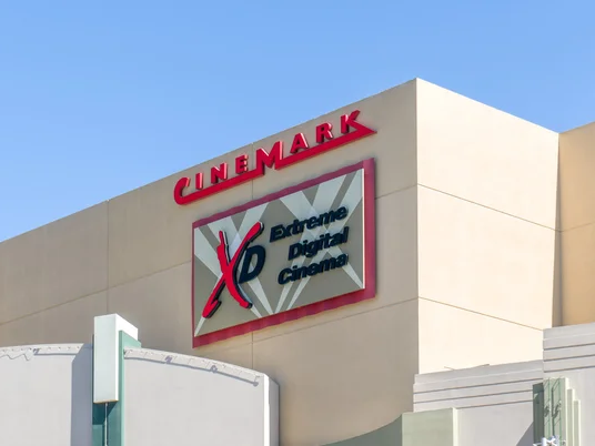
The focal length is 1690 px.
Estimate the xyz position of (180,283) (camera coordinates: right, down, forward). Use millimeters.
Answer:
(-2603, 1345, 37525)

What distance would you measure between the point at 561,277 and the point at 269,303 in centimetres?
619

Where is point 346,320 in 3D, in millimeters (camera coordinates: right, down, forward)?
(986, 1938, 33690)

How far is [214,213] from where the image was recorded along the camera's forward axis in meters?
37.1

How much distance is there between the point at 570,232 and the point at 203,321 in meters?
8.10

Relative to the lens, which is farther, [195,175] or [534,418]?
[195,175]

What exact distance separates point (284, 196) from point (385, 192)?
8.71 feet

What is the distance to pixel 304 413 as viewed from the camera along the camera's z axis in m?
34.0

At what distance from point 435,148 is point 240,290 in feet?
17.7

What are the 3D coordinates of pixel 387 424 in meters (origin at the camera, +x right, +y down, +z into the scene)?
(1.71, 3.81, 31.93)

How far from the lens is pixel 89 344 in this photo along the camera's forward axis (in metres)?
35.6

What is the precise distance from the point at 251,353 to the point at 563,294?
6.68 metres

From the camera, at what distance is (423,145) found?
33444 millimetres

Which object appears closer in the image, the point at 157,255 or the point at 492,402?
the point at 492,402

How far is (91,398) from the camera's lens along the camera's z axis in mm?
35301

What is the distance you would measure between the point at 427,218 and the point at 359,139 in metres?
2.43

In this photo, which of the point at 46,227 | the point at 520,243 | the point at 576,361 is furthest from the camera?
the point at 46,227

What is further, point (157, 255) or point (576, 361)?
point (157, 255)

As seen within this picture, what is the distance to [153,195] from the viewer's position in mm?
38741

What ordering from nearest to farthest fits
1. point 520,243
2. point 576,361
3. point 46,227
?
point 576,361 → point 520,243 → point 46,227

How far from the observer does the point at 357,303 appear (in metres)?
33.6

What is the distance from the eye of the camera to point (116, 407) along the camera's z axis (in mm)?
34990

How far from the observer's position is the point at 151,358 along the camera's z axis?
34.9 meters
